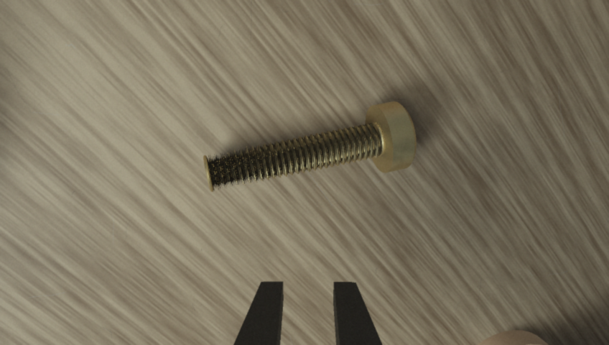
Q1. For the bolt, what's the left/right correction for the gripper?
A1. 0.008 m right, roughly.

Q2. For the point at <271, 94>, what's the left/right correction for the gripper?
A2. 0.021 m left, roughly.

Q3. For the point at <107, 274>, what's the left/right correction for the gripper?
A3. 0.112 m left, roughly.

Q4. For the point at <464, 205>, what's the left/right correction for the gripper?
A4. 0.103 m right, roughly.

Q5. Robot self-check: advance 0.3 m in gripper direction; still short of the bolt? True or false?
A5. False.

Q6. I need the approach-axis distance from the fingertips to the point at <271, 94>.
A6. The point at <271, 94> is 0.143 m ahead.

